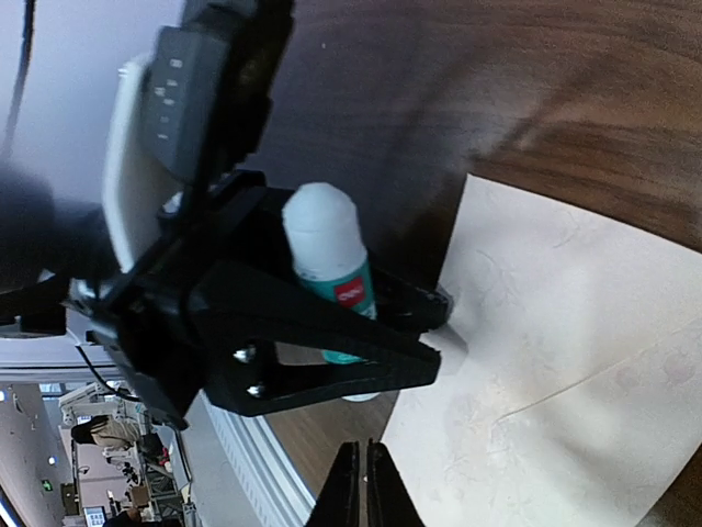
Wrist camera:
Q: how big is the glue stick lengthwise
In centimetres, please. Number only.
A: 3.7
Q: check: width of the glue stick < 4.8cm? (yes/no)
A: Yes
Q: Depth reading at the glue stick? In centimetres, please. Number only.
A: 10.1
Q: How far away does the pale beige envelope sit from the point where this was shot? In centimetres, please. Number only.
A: 10.1
